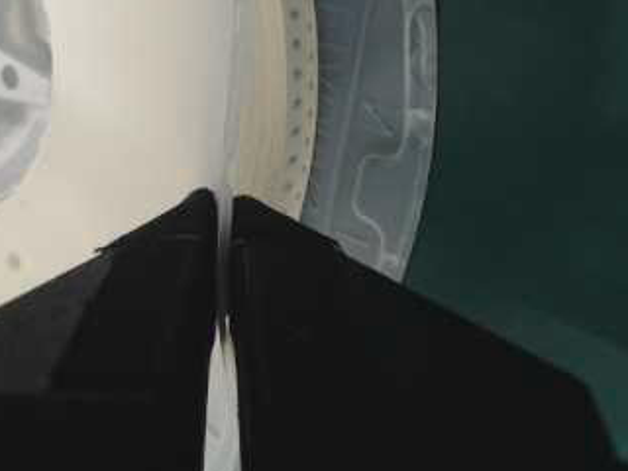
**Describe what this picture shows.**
Two black gripper fingers meet at a thin translucent edge in front of a large, round, cream-coloured object with a clear plastic rim, against a dark green background.

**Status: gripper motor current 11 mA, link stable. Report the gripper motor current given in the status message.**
11 mA

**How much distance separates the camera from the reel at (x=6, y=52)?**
7.5 inches

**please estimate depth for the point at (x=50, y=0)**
7.3 inches

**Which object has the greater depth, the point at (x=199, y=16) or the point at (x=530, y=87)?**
the point at (x=199, y=16)

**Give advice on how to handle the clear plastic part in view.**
Grip it gently by its rim and avoid squeezing or bending it, as thin clear plastic may crack.

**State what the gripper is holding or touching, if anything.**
Its black fingers are closed around or against the thin, translucent edge of a round, pale object.

